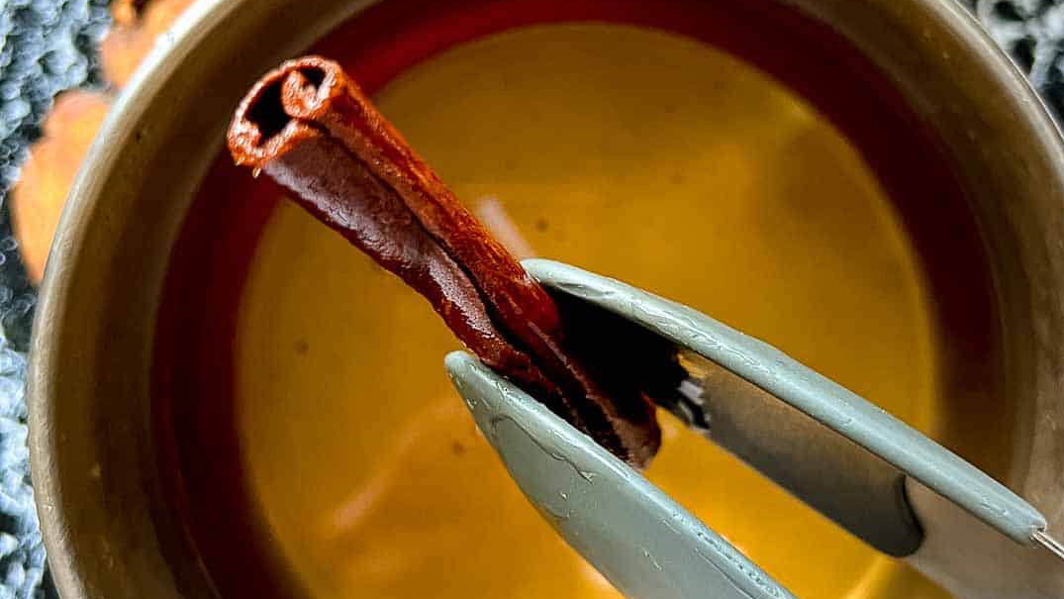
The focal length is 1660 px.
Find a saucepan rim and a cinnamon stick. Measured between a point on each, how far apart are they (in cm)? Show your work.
Saucepan rim: pixel (60, 357), depth ≈ 24.4 cm
Cinnamon stick: pixel (433, 245), depth ≈ 23.1 cm
Offset across the image ≈ 5.8 cm
Depth offset = 24.4 - 23.1 = 1.3 cm
Straight-line distance = √(offset across the image² + depth offset²) = √(5.8² + 1.3²) = 5.9 cm
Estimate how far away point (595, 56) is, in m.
0.309
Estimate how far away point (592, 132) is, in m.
0.307
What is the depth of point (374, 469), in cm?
29.9
